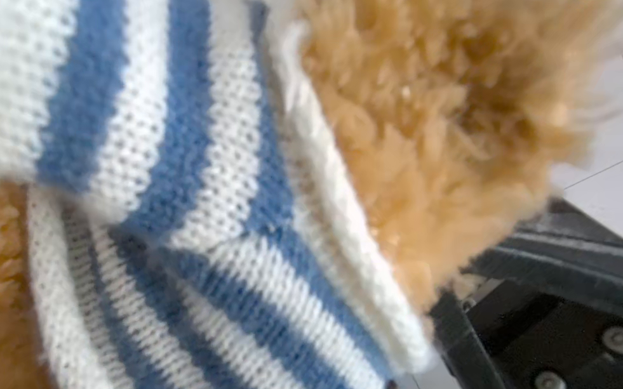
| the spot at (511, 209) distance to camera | 9.1 centimeters |
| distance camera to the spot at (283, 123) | 7.2 centimeters |
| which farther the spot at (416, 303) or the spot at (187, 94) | The spot at (416, 303) |
